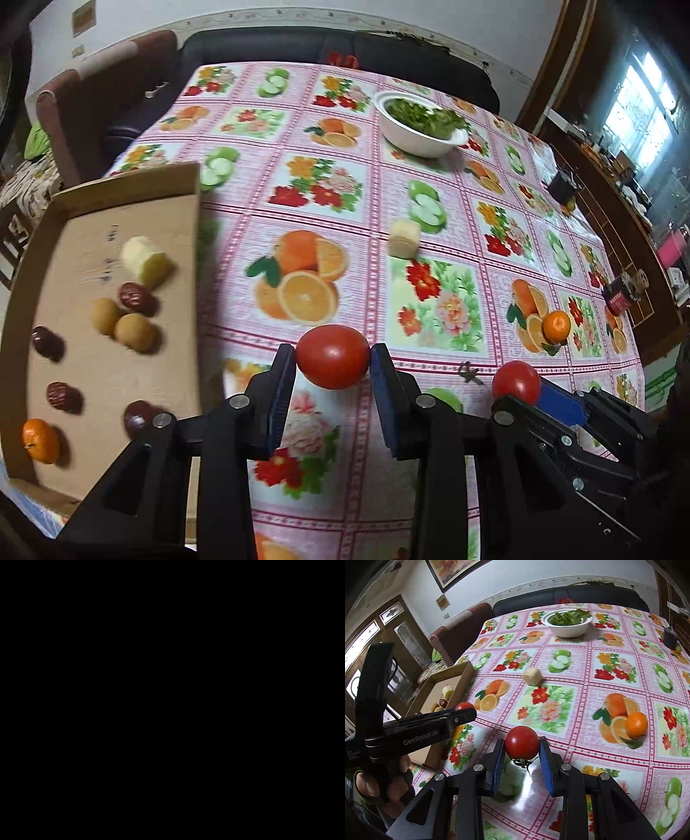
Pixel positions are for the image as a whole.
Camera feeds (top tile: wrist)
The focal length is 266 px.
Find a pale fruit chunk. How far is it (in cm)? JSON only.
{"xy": [145, 261], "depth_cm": 16.1}
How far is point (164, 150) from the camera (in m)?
0.276
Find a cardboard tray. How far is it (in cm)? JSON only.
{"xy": [108, 215], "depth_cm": 20.5}
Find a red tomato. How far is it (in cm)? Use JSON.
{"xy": [333, 363], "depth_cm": 10.9}
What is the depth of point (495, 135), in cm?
42.0
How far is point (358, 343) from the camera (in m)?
0.116
